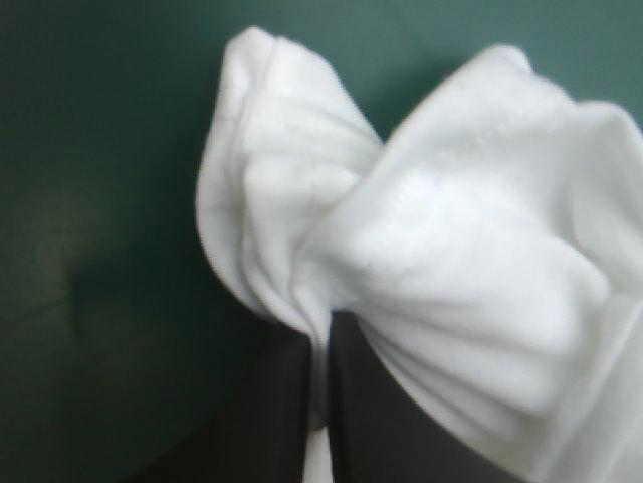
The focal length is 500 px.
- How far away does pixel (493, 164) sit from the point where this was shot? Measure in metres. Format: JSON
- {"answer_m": 0.110}
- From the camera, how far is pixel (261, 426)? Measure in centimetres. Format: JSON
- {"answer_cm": 7.2}
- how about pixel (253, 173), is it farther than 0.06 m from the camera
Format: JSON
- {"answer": true}
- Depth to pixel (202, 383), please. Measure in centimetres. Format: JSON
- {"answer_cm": 12.4}
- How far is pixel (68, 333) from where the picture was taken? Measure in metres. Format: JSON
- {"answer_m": 0.117}
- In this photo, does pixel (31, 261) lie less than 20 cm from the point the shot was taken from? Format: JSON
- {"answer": true}
